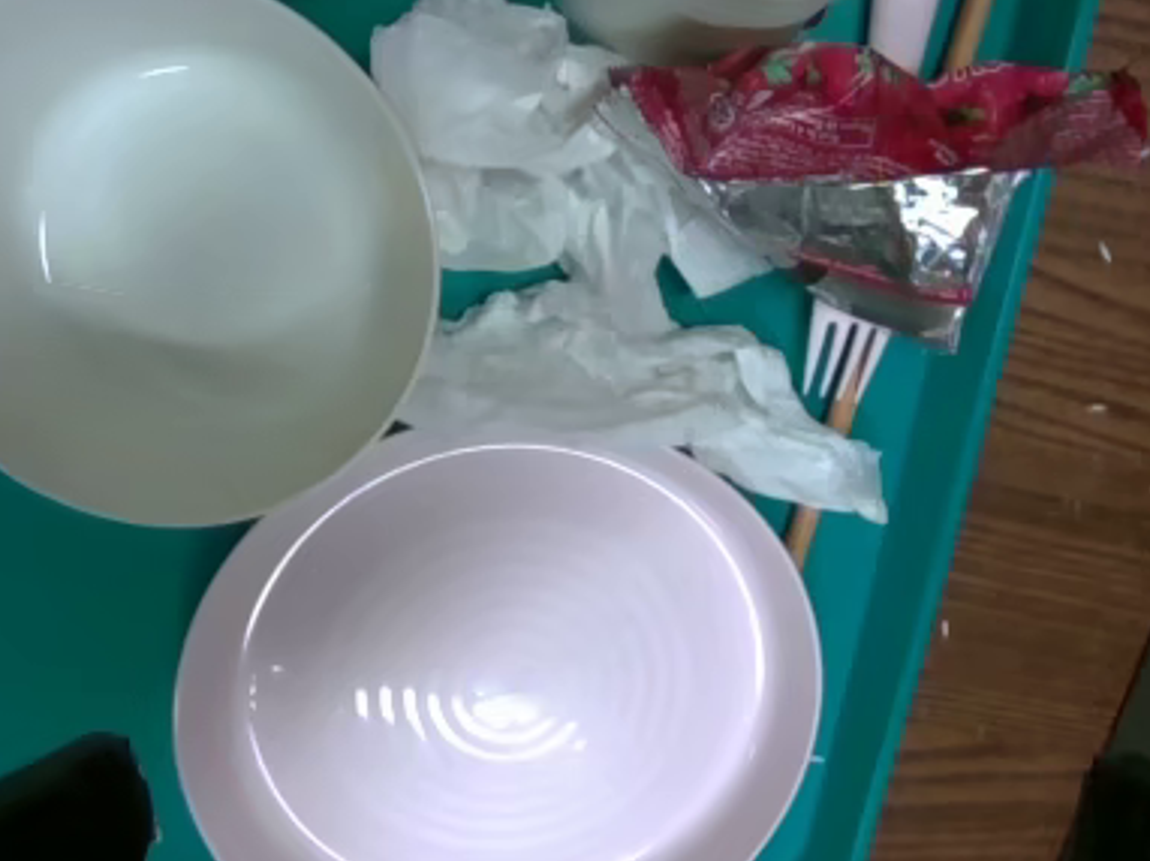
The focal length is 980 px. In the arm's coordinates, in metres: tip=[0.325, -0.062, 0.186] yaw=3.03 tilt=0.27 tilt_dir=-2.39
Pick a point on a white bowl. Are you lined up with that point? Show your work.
White bowl: at (146, 212)
Spot straight below the gripper: (499, 422)
Gap right in the image: about -0.086 m
Gap up in the image: about 0.050 m
Image right, in the arm's axes = (cos(yaw), sin(yaw)) = (cos(3.03), sin(3.03)) = (-0.994, 0.111)
Image up, in the arm's axes = (-sin(yaw), cos(yaw)) = (-0.111, -0.994)
Move = gap right * image right + gap up * image up = -0.086 * (-0.994, 0.111) + 0.050 * (-0.111, -0.994) = (0.080, -0.059) m
New position = tip + move = (0.325, -0.062) + (0.080, -0.059) = (0.405, -0.121) m
Distance to move = sqrt(0.080^2 + (-0.059)^2) = 0.099 m
Lined up (within 0.02 m)? 0.099 >= 0.02, so no
